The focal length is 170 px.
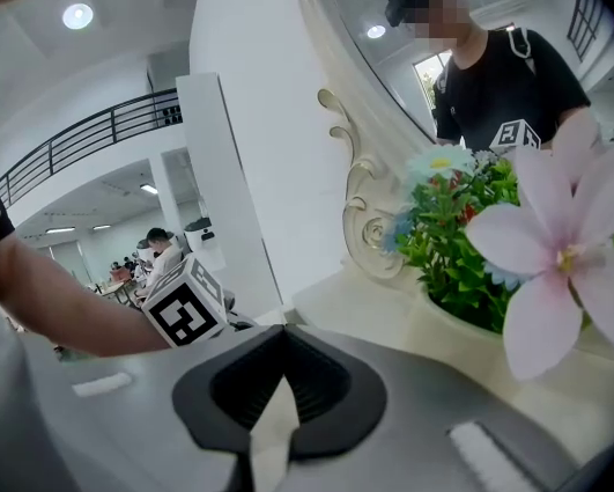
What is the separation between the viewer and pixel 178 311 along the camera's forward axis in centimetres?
13.5

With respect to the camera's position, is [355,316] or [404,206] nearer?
[404,206]

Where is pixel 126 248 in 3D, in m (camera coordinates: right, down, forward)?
(-4.482, 0.112, 3.023)

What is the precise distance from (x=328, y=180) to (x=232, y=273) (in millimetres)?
833

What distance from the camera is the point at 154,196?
315.9 centimetres

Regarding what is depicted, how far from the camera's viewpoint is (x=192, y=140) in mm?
713

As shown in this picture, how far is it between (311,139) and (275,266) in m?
0.755

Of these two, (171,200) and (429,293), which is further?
(171,200)

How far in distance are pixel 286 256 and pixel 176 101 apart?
12.768 feet

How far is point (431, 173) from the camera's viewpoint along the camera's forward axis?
75 millimetres

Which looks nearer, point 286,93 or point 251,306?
point 286,93

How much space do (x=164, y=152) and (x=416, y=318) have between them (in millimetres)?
3479

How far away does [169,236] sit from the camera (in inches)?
72.78

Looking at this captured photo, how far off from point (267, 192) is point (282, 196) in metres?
0.142

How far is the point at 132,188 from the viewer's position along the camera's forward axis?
8.609 ft

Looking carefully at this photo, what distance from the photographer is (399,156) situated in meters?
0.173

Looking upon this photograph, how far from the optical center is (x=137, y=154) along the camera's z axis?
5.998 feet

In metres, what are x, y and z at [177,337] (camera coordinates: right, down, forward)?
(-0.124, 0.092, 0.132)

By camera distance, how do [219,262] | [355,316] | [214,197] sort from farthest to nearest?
[219,262] > [214,197] > [355,316]

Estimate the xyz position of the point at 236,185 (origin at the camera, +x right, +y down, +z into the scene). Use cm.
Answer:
(-38.5, -33.3, 87.5)

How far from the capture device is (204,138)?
741 millimetres

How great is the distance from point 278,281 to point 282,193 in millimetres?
637

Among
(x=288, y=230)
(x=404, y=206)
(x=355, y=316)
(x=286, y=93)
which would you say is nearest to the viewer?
(x=404, y=206)
